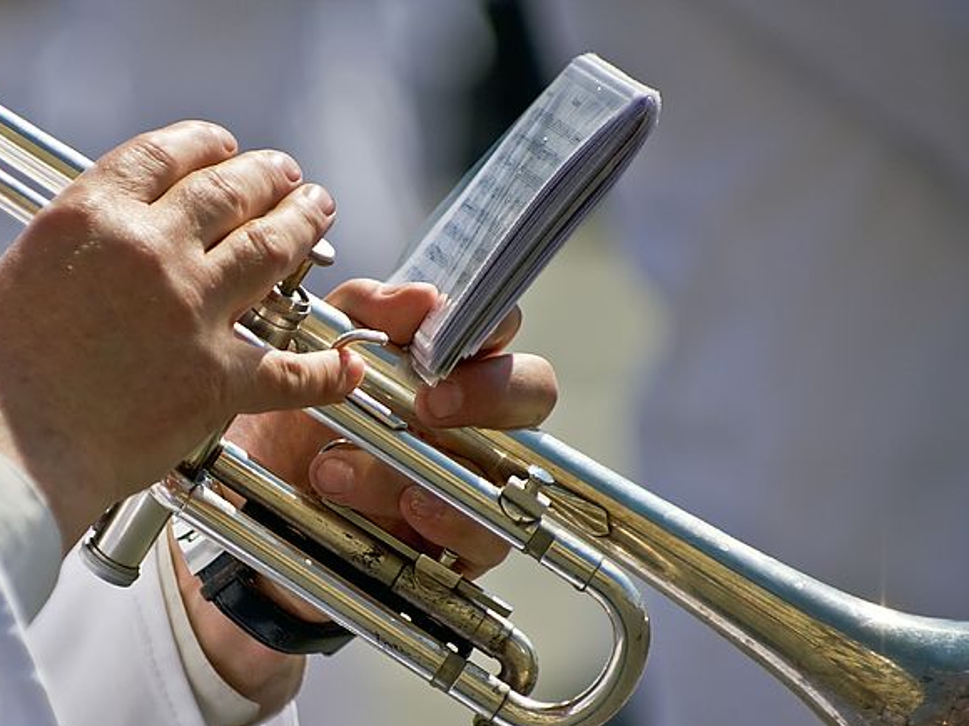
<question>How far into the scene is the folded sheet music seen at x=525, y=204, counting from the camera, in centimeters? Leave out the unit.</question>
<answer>100.6</answer>
